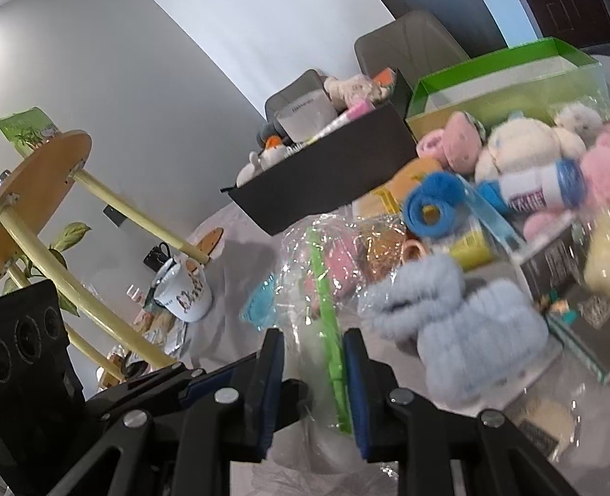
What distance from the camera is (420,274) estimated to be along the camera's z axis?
193mm

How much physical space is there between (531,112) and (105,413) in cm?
44.8

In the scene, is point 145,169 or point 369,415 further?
point 145,169

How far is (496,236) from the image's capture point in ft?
0.702

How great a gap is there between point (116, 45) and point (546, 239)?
5.245 feet

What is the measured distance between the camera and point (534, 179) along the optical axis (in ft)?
0.573

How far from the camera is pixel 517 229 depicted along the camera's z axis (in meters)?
0.213

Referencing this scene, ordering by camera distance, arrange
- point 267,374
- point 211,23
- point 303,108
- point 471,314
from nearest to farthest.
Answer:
point 267,374, point 471,314, point 303,108, point 211,23

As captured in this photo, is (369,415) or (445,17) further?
(445,17)

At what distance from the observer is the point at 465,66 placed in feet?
1.288

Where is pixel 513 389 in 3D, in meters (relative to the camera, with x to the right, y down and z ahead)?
(0.128, 0.086, 0.139)

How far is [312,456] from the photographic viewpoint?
0.281ft

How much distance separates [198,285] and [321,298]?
1.428 ft

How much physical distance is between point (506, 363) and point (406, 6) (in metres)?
1.354

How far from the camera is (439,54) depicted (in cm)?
92.5

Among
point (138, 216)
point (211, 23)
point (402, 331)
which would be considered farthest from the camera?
point (211, 23)

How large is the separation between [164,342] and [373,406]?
0.587 meters

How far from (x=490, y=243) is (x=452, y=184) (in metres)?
0.059

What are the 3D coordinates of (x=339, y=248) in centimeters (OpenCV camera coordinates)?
(1.6, 0.0, 14.1)

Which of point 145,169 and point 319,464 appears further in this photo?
point 145,169

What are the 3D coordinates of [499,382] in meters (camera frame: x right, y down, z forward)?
(0.121, 0.084, 0.148)

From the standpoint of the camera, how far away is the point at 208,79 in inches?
52.59

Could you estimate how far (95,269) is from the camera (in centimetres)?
82.0
